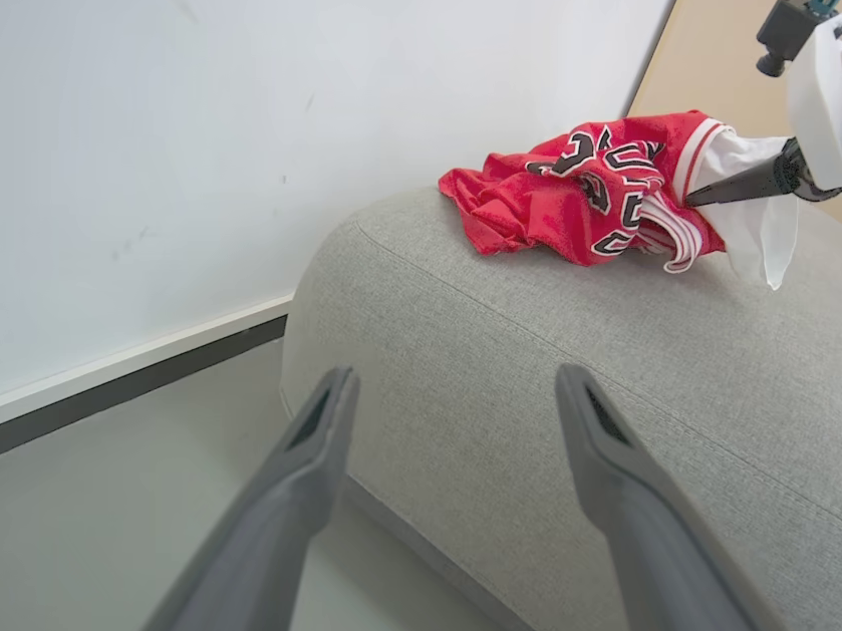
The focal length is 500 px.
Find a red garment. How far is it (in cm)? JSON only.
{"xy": [585, 196], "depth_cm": 36.7}
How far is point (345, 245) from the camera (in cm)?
41.8
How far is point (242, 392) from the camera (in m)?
0.633
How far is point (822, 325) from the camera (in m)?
0.394
